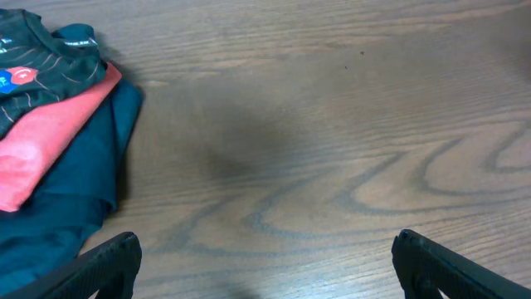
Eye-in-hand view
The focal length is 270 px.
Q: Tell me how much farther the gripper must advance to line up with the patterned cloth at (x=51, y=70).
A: 7.8 inches.
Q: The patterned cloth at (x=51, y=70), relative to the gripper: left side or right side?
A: Left.
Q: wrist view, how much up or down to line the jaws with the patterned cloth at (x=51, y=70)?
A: Up 1.1 inches.
